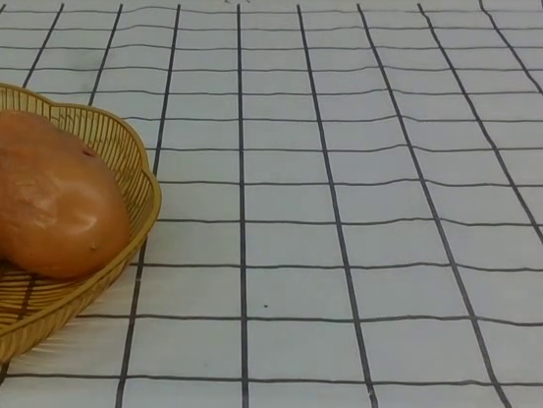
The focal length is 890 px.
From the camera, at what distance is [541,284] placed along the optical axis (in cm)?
41.0

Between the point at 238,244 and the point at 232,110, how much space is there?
156 mm

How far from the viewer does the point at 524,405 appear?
1.112 ft

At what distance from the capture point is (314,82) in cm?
60.6

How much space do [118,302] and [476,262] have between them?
167mm

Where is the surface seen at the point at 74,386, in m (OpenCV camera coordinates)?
(-0.076, 0.070, 0.334)

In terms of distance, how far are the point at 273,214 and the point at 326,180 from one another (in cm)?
4.8

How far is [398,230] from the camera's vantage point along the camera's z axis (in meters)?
0.446

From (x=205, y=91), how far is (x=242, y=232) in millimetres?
175

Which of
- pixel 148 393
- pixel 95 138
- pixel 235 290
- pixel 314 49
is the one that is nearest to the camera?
pixel 148 393

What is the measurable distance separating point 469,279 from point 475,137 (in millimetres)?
151

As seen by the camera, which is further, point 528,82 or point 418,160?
point 528,82

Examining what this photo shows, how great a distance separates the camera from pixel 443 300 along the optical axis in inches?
15.56

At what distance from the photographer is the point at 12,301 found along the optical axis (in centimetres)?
37.9

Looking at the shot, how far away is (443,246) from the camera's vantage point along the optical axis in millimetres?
435

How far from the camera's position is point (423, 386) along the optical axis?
34.5 centimetres

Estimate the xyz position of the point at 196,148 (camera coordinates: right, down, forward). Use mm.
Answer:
(-43, -32, 516)

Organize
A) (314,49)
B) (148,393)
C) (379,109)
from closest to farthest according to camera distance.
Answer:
(148,393), (379,109), (314,49)

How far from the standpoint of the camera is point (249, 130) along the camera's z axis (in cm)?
53.9

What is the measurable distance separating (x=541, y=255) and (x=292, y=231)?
11.6 centimetres

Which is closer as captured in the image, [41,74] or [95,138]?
[95,138]

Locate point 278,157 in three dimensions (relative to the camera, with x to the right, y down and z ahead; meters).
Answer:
(0.004, -0.026, 0.509)

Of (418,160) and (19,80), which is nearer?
(418,160)
